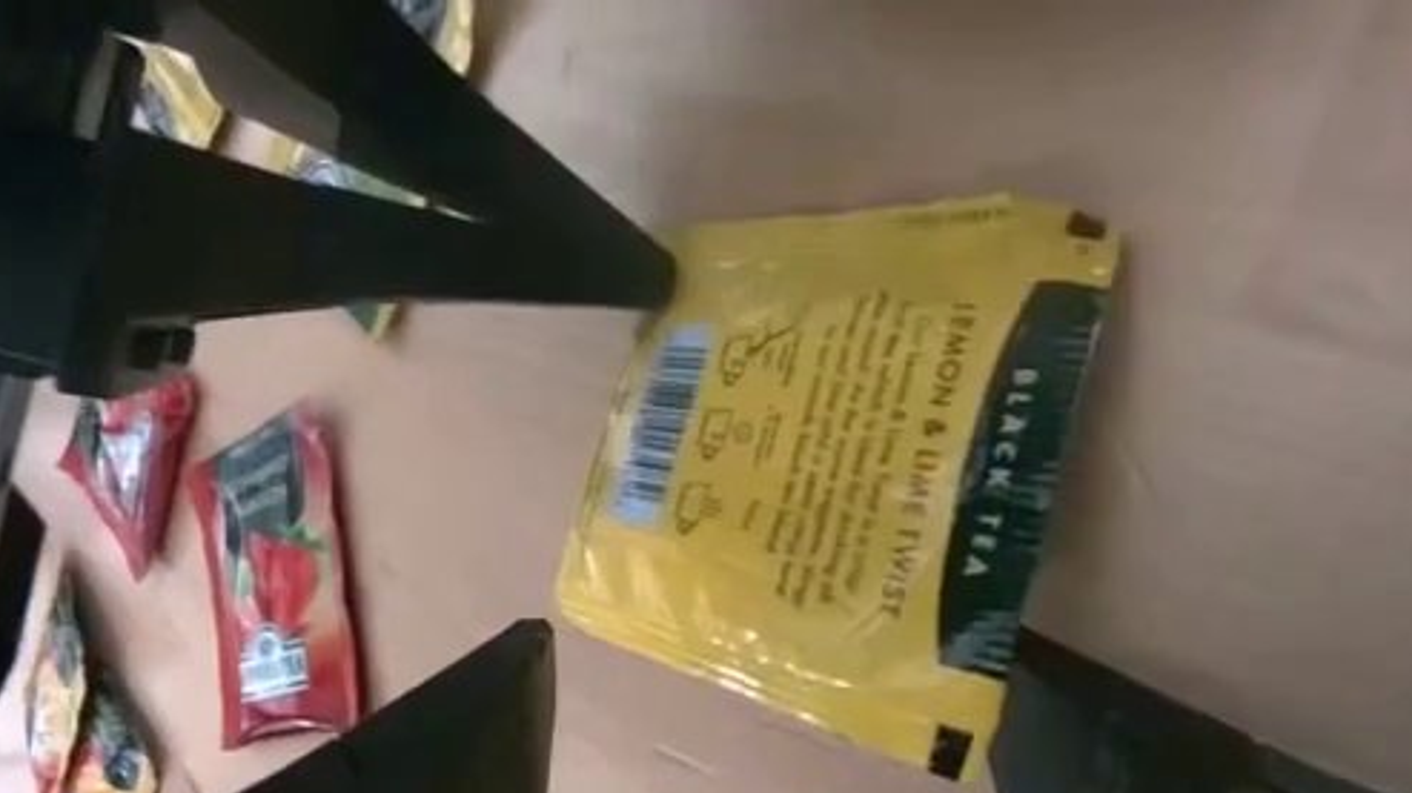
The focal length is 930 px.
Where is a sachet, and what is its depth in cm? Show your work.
Pixel: (829, 430)
Endpoints: (764, 698), (898, 207)
Size in pixels = √((898 − 764)² + (698 − 207)²) = 509 px
Real size ≈ 6.5 cm
Depth = focal length × real size / size in pixels = 930 × 6.5 / 509 = 11.9 cm
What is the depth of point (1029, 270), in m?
0.106
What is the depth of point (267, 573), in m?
0.223
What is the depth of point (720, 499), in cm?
12.8
